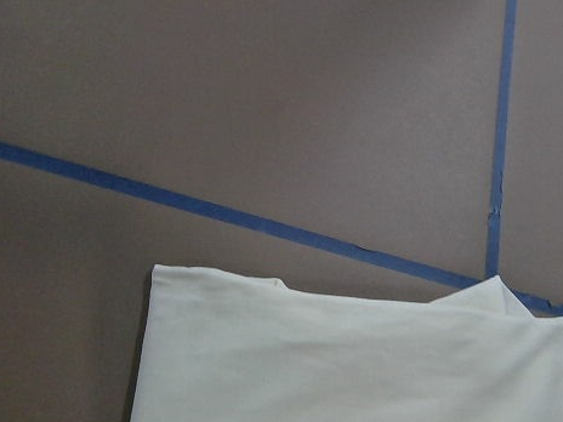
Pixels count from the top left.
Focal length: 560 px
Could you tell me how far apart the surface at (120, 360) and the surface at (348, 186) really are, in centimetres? about 18.4 cm
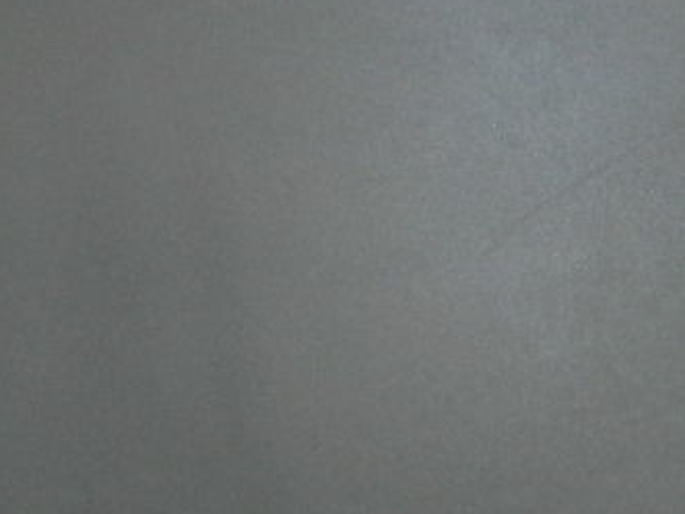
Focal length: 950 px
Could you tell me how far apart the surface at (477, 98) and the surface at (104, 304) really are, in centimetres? about 13.5 cm
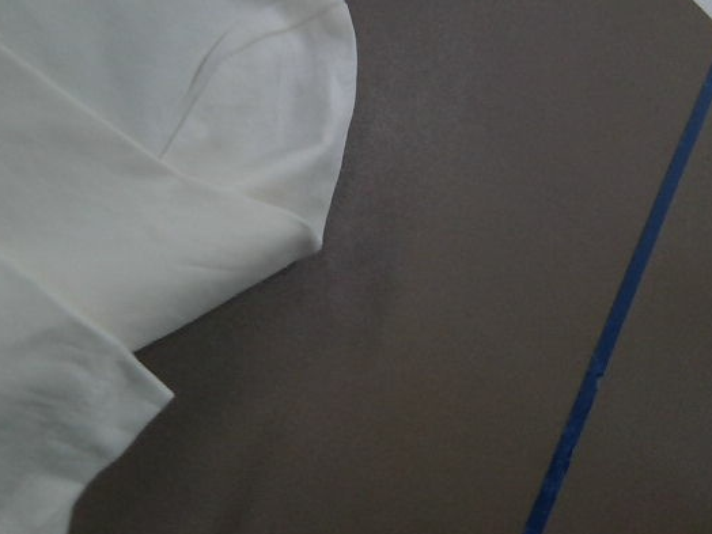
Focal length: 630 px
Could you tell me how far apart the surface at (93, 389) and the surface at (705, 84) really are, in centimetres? about 35.8 cm
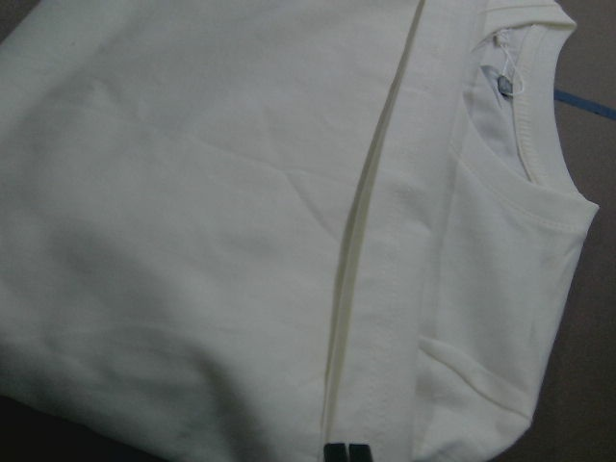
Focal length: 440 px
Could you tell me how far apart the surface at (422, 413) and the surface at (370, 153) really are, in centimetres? about 13.7 cm
